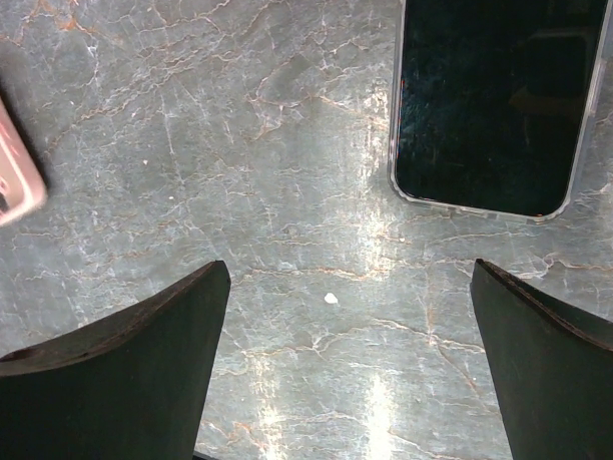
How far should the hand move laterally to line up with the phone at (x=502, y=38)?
5.7 centimetres to the right, approximately.

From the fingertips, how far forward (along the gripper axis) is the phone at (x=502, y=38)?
6.9 centimetres forward.

